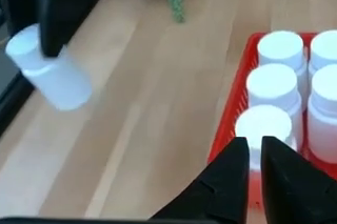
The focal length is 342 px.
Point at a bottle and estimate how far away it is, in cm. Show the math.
Location: (54, 74)
Opposite edges: (16, 34), (82, 103)
Size in the image = √((82 − 16)² + (103 − 34)²) = 95 px
Physical size ≈ 7.9 cm
Distance from the camera = focal length × physical size ÷ size in the image = 342 × 7.9 ÷ 95 = 28.4 cm
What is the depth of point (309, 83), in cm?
26.9
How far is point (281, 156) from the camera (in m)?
0.089
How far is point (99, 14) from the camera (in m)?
0.533
